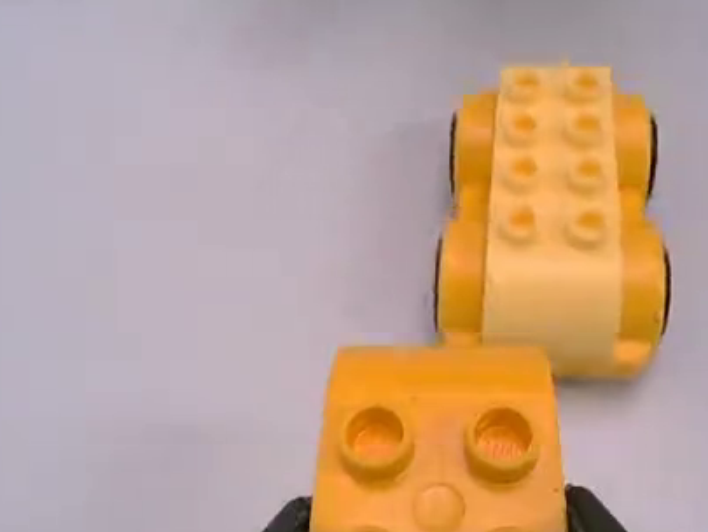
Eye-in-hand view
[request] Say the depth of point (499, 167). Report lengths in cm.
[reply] 17.4 cm
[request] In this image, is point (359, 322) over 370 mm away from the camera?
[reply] No
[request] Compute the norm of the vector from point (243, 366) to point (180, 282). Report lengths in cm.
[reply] 3.9 cm
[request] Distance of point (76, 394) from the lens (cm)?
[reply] 20.3 cm
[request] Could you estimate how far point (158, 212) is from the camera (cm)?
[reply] 23.8 cm
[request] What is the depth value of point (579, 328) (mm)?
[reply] 157 mm
